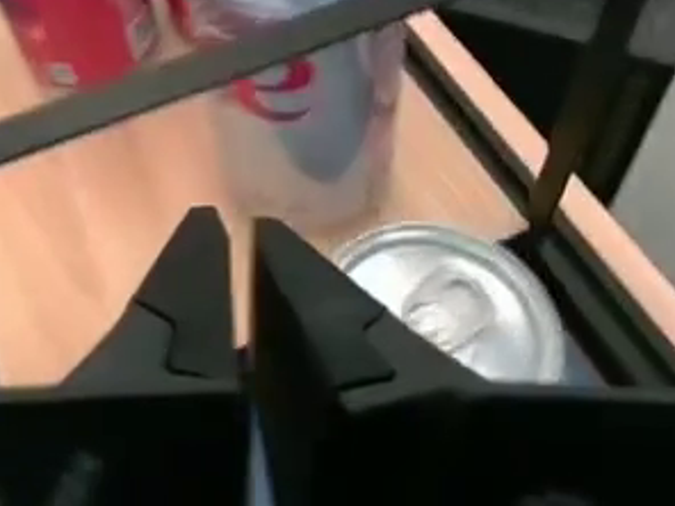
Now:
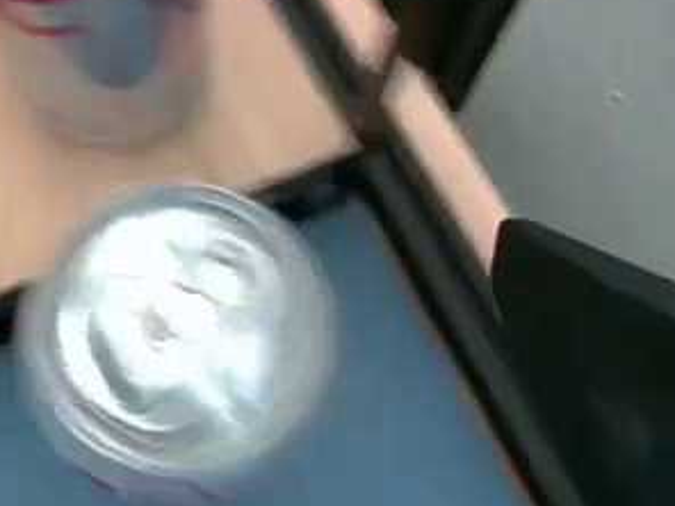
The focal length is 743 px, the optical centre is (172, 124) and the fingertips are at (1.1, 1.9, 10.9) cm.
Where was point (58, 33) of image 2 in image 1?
[288, 118]
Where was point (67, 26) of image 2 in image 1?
[297, 112]
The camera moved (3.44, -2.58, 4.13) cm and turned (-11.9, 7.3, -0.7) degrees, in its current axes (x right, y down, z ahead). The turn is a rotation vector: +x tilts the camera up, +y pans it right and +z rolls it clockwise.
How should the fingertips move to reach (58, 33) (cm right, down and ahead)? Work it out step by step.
Match in image 1: (288, 118)
Lens distortion: small
With the camera's turn undone = (288, 118) rotated by (11.9, -7.3, 0.7) degrees = (195, -37)
Disparity in x = 195 − 58 = 137 px
Pixels from centre = 195 − 172 = 23 px
Depth = (focal length × move right − pixels from centre × move ahead) ÷ disparity = (743 × 3.44 − 23 × 4.13) ÷ 137 = (2555.92 − 94.99) ÷ 137 = 2460.93 ÷ 137 = 18.0 cm
Right of the camera = (x − centre x) × depth ÷ focal length = (58 − 172) × 18.0 ÷ 743 = -2.8 cm
Down from the camera = (y − centre y) × depth ÷ focal length = (33 − 124) × 18.0 ÷ 743 = -2.2 cm
From the fingertips = (right, down, depth) − fingertips = (-2.8, -2.2, 18.0) − (1.1, 1.9, 10.9) = (-3.9, -4.1, 7.1) cm
Would closing now pinch that exact spot? no
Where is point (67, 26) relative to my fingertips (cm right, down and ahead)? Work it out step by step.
Match in image 1: (297, 112)
Lens distortion: small
With the camera's turn undone = (297, 112) rotated by (11.9, -7.3, 0.7) degrees = (204, -43)
Disparity in x = 204 − 67 = 137 px
Pixels from centre = 204 − 172 = 32 px
Depth = (focal length × move right − pixels from centre × move ahead) ÷ disparity = (743 × 3.44 − 32 × 4.13) ÷ 137 = (2555.92 − 132.16) ÷ 137 = 2423.76 ÷ 137 = 17.7 cm
Right of the camera = (x − centre x) × depth ÷ focal length = (67 − 172) × 17.7 ÷ 743 = -2.5 cm
Down from the camera = (y − centre y) × depth ÷ focal length = (26 − 124) × 17.7 ÷ 743 = -2.3 cm
From the fingertips = (right, down, depth) − fingertips = (-2.5, -2.3, 17.7) − (1.1, 1.9, 10.9) = (-3.6, -4.2, 6.8) cm
Would closing now pinch that exact spot? no
